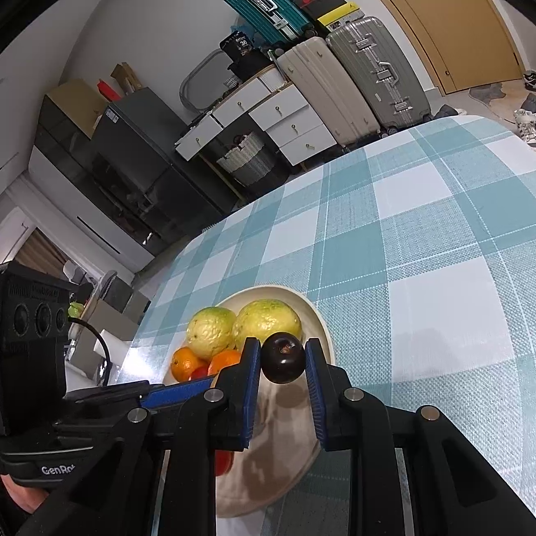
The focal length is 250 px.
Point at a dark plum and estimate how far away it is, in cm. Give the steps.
Position in the image: (283, 357)
Endpoints: (283, 332), (283, 384)
Span in pixels = 384 − 332 = 52 px
Physical span ≈ 2.5 cm
Depth = focal length × physical span / span in pixels = 250 × 2.5 / 52 = 12.0 cm
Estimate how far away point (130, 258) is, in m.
2.848
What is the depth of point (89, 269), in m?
2.596
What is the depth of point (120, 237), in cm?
255.5
